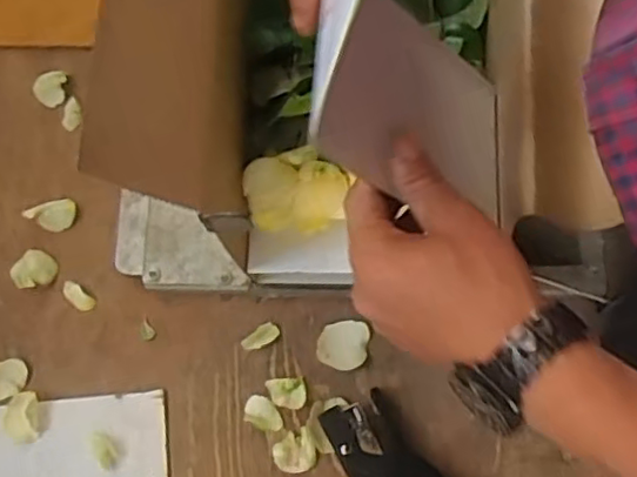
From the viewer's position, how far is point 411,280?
33.7 centimetres

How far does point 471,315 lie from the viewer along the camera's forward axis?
1.080 ft

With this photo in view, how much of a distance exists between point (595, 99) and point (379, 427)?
0.938 feet

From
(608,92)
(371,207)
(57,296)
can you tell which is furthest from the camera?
(57,296)

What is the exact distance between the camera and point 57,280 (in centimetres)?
56.5

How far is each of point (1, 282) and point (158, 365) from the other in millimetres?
142

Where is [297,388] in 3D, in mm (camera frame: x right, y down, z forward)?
(-15, 111, 532)

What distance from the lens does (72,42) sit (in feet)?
2.03

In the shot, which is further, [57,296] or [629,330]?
[57,296]

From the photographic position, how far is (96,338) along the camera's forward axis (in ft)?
1.80

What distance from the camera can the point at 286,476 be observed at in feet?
1.70

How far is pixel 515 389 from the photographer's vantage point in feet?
1.05

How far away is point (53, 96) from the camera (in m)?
0.60

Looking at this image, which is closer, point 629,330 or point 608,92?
point 608,92

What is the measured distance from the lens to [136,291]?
56.4 cm

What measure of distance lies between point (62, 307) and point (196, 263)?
0.11 m

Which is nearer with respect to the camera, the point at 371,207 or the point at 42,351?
the point at 371,207

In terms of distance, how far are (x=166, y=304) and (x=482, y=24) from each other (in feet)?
1.03

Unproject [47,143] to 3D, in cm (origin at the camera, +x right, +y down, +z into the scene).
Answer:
(-21.9, -7.6, 59.7)

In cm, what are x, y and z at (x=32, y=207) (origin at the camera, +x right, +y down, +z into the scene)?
(-22.2, -2.3, 56.9)

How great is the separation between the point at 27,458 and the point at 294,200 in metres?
0.27

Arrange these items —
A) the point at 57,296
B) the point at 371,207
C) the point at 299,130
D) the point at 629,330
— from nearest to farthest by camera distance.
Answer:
1. the point at 371,207
2. the point at 629,330
3. the point at 299,130
4. the point at 57,296

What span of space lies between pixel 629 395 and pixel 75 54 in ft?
1.66
